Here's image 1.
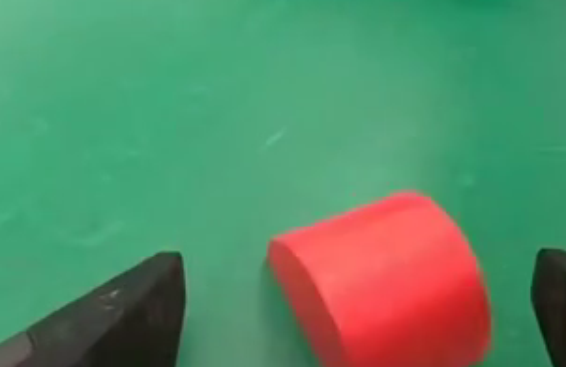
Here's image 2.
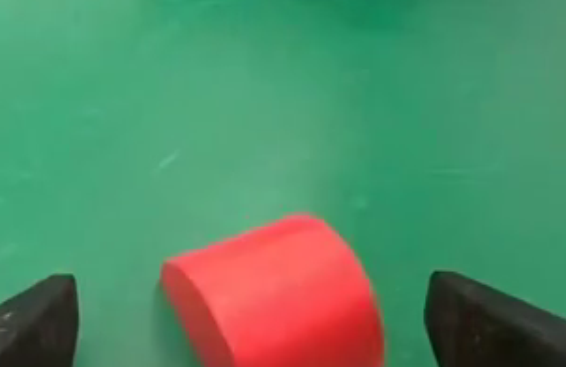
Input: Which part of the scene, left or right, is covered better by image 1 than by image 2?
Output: left
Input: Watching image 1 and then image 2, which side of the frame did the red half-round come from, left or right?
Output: right
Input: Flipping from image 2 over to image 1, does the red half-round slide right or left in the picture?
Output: right
